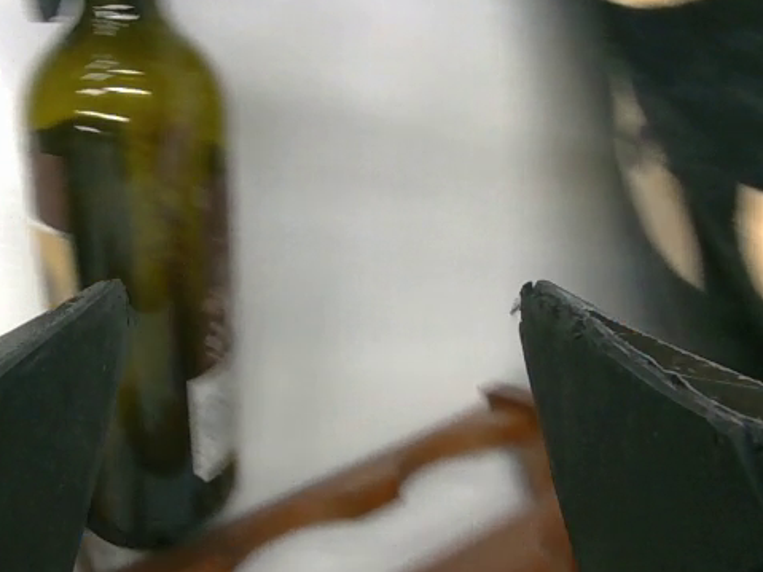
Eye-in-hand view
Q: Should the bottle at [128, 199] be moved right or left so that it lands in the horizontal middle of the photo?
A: right
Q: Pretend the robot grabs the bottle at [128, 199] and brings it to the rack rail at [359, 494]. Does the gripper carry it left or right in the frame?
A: right
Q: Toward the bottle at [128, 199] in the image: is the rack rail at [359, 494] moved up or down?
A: up
